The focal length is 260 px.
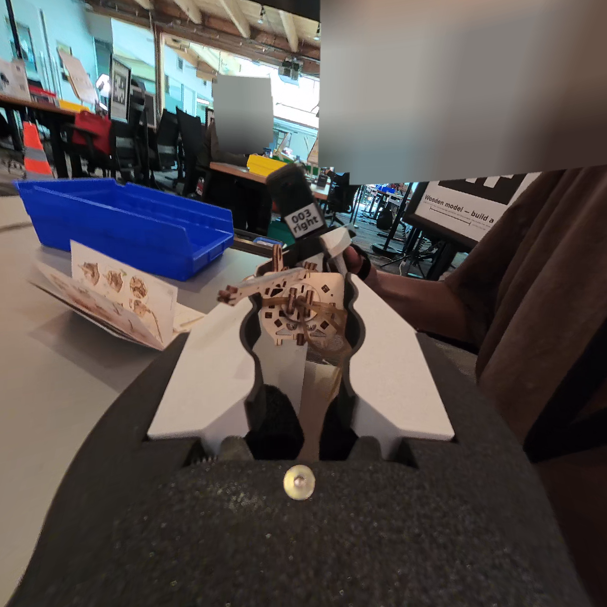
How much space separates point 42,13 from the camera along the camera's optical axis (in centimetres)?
418.7

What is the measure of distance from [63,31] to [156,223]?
7.427 meters

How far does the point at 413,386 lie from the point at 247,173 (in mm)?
1714

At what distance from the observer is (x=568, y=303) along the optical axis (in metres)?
0.197

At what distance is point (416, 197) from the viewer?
1.887ft

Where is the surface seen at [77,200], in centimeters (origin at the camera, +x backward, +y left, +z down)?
(-39.8, 35.2, -16.1)

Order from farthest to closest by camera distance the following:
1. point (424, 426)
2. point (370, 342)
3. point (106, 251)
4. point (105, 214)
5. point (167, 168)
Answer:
point (167, 168)
point (106, 251)
point (105, 214)
point (370, 342)
point (424, 426)

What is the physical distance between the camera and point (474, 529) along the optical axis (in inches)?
1.73

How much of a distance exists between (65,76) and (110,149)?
4088 millimetres

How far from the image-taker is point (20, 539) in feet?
0.505

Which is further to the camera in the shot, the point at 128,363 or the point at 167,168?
the point at 167,168

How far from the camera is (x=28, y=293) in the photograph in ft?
1.118

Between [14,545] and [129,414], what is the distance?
0.630 ft

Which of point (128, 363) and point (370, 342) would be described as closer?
point (370, 342)

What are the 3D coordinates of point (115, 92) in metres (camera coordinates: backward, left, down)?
(-1.482, 1.091, -1.222)

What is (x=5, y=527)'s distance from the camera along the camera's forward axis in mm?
157

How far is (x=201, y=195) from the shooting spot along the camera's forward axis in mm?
1886

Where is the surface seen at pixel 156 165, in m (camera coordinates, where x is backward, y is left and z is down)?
(-3.116, 1.795, -1.685)

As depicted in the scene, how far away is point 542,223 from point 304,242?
0.244 metres

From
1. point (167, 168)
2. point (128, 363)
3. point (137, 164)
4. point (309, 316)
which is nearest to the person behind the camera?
point (309, 316)

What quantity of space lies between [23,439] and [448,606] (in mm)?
295

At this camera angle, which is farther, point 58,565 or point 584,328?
point 584,328

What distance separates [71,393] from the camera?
0.783ft
